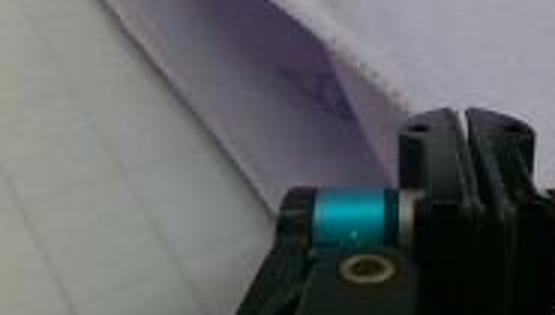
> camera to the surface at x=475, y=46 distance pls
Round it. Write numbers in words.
Eight inches.
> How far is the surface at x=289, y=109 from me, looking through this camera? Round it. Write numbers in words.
Seven inches.
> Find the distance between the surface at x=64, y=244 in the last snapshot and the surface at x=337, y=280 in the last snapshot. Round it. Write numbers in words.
Three inches.
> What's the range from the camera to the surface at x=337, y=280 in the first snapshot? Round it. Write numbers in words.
Three inches.
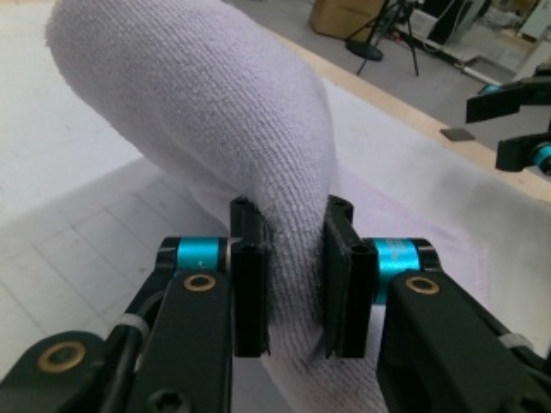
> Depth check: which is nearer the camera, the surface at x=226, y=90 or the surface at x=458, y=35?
The surface at x=226, y=90.
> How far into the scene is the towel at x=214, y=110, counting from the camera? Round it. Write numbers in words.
Four inches.
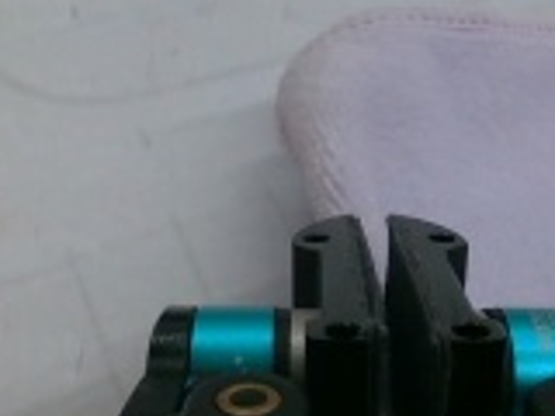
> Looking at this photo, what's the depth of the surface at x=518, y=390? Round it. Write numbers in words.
Three inches.
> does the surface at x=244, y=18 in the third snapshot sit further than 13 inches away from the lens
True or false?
False.
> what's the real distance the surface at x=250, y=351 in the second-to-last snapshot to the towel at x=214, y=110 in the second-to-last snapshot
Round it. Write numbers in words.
Two inches.
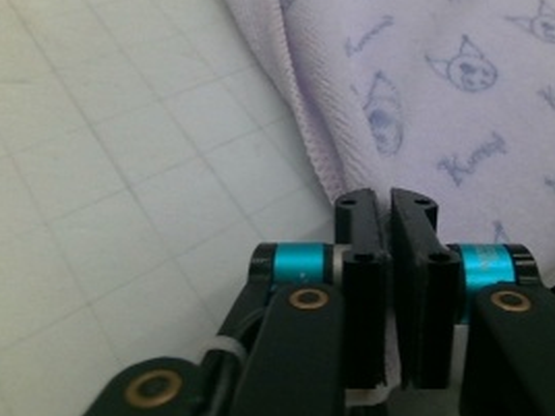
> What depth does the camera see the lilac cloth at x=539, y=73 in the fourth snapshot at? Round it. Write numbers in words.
Six inches.
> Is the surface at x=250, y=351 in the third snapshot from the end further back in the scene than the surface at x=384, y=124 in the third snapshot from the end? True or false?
False.
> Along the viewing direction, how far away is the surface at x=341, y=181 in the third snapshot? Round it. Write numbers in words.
Five inches.
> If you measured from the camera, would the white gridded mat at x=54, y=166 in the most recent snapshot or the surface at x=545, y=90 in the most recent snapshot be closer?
The white gridded mat at x=54, y=166 in the most recent snapshot.
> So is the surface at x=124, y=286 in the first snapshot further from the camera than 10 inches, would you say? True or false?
False.
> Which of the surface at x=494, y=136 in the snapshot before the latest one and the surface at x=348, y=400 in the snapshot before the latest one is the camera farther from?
The surface at x=494, y=136 in the snapshot before the latest one.
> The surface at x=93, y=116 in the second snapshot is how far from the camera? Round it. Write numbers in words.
Ten inches.
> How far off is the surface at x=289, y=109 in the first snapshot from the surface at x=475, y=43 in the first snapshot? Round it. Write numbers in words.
Three inches.
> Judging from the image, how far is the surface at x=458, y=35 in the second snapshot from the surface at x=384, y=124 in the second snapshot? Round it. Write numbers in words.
One hundred thirty inches.
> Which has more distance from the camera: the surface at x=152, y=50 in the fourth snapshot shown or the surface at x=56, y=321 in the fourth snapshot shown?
The surface at x=152, y=50 in the fourth snapshot shown.
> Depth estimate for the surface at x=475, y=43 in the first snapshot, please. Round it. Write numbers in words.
Eight inches.
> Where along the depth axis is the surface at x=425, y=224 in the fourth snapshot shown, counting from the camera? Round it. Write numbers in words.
Three inches.
